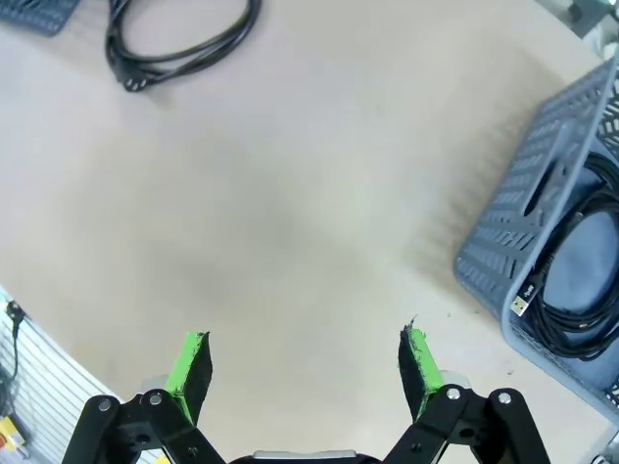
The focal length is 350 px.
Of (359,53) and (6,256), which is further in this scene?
(6,256)

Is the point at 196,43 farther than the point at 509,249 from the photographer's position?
Yes

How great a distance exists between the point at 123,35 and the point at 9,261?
302 mm

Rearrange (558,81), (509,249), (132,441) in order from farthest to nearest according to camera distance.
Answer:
(558,81), (509,249), (132,441)

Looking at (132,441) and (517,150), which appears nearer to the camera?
(132,441)

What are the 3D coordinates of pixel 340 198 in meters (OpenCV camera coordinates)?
(0.025, -0.028, 0.287)

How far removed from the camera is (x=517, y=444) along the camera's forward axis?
7.0cm

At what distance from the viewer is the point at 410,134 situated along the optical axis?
27.7 centimetres

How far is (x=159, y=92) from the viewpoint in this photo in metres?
0.29

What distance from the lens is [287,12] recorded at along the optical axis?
27.5cm

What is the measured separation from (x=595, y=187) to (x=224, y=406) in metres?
0.42

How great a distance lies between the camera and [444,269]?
28.5 cm

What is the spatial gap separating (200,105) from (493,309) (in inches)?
10.91

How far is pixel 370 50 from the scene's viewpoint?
273mm

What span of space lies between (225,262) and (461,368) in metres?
0.24

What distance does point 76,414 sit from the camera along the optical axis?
0.51m

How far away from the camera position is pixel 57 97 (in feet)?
0.98

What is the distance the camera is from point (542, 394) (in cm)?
28.9

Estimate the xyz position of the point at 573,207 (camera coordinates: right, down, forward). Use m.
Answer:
(0.229, -0.023, 0.247)

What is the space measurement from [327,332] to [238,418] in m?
0.13

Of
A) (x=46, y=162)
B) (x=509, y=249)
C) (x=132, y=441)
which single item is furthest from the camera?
(x=46, y=162)

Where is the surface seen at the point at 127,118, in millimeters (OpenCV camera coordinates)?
(-173, -109, 296)

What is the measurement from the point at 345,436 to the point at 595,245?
312 mm
